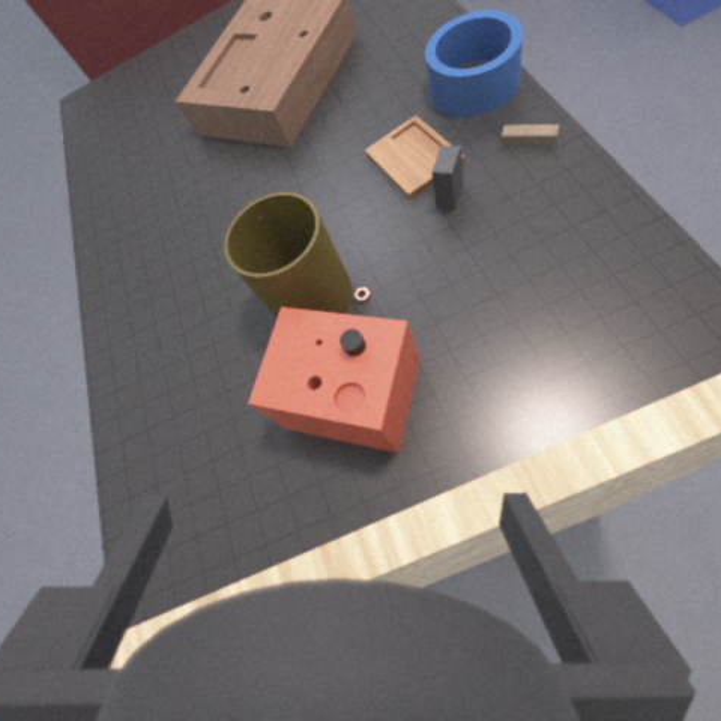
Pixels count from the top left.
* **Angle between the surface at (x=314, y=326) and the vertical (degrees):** 90 deg
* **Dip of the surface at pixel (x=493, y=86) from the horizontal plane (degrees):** 90 deg
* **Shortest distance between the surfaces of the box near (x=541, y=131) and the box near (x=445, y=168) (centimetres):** 6 cm
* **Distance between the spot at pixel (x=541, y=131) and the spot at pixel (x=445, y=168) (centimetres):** 12 cm
